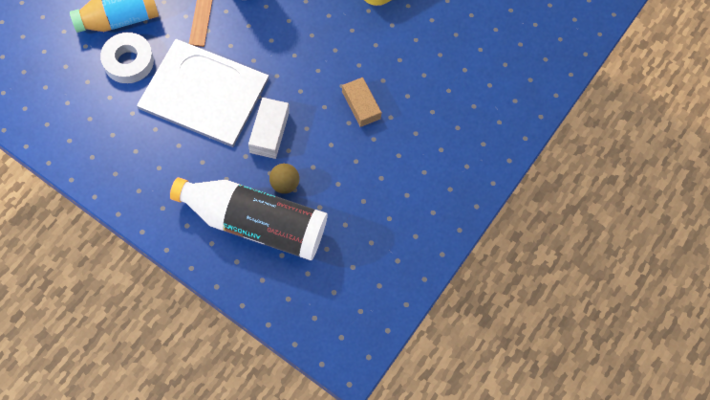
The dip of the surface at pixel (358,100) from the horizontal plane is 0°.
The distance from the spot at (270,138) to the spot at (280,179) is 7 centimeters.
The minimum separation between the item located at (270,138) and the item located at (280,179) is 2 centimeters.
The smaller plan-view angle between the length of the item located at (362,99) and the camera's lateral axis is 65°.
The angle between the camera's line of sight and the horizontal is 68°.
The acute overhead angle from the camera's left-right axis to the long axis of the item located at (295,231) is 18°.
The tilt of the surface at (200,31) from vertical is 90°.
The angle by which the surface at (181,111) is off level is 0°.
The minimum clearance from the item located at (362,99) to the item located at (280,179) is 11 centimeters.
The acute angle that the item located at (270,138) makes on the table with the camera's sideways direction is 77°.
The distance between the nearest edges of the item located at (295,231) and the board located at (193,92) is 7 centimeters.
